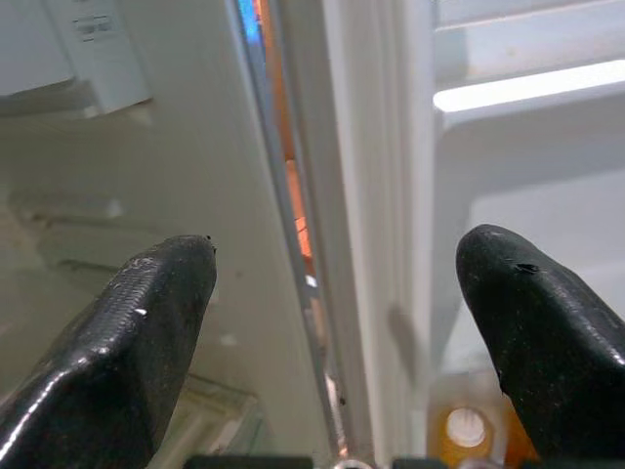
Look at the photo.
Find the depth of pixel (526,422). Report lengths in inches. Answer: Looks like 3.0 inches.
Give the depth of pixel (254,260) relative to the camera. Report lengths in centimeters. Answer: 34.2 centimeters or so.
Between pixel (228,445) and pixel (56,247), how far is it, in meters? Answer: 0.288 meters or so.
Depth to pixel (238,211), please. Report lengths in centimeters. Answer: Roughly 31.7 centimeters.
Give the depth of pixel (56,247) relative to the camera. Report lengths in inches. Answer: It's about 17.4 inches away.
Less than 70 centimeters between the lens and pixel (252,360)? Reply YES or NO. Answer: YES.
